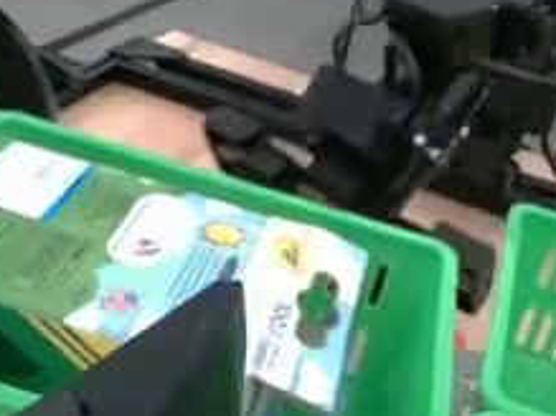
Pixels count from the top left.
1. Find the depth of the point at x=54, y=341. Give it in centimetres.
The camera sees the point at x=54, y=341 at a depth of 19.0cm.
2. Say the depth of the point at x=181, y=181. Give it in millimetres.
In camera coordinates, the point at x=181, y=181 has a depth of 256mm.
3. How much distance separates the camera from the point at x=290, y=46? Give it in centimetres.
The z-distance from the camera to the point at x=290, y=46 is 347.8cm.
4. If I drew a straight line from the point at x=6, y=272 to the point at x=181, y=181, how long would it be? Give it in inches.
From the point at x=6, y=272 to the point at x=181, y=181 it is 2.8in.
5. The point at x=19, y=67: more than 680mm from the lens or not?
No
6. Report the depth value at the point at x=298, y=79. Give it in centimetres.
The z-distance from the camera to the point at x=298, y=79 is 90.5cm.
